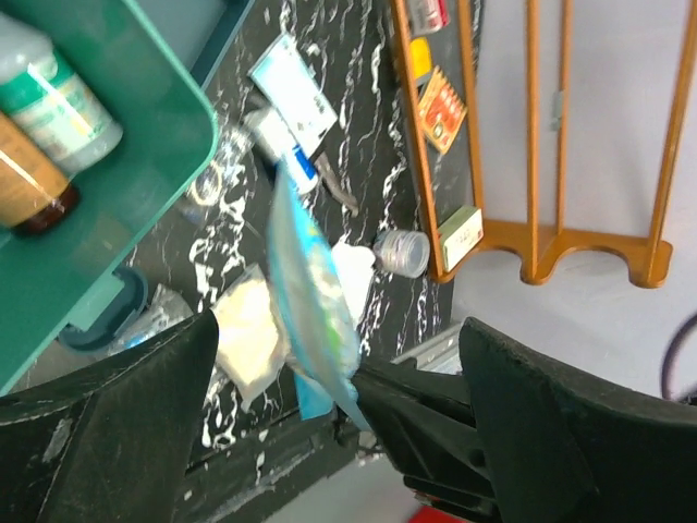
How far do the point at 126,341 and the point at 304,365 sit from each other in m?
0.190

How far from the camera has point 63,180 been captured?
243mm

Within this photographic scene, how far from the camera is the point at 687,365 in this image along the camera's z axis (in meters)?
0.641

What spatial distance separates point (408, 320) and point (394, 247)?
0.585 ft

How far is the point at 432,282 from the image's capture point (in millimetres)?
728

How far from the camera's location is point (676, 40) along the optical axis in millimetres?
576

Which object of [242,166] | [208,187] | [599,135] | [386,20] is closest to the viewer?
[208,187]

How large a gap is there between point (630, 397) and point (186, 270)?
0.339m

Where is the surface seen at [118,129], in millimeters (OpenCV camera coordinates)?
(-136, -83, 259)

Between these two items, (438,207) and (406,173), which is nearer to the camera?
(406,173)

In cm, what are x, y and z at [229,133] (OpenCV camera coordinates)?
(-9.4, -11.0, 35.8)

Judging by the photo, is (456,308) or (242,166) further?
(456,308)

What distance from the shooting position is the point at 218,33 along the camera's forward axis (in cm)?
33.0

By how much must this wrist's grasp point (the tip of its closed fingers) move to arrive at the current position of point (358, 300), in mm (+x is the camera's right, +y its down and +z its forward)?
(25, 27, 403)

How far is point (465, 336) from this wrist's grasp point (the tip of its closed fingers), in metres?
0.044

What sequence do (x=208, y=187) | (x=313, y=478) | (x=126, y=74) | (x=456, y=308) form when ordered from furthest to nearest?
(x=456, y=308) > (x=313, y=478) > (x=208, y=187) > (x=126, y=74)

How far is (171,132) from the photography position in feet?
0.769

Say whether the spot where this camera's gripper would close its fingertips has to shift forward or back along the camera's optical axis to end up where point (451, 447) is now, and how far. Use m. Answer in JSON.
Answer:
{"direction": "forward", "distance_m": 0.040}

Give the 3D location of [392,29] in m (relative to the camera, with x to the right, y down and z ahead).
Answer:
(0.063, -0.284, 0.514)

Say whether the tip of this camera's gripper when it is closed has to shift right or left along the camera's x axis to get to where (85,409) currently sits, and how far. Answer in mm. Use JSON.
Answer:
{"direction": "left", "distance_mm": 41}

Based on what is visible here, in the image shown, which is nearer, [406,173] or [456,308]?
[406,173]

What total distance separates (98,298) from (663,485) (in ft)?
0.660

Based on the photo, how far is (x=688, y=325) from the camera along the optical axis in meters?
0.632

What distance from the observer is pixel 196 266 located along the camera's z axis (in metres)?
0.368

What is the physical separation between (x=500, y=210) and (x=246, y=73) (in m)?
0.527

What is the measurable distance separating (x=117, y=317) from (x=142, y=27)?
13.9 centimetres

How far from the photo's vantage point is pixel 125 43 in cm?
20.0
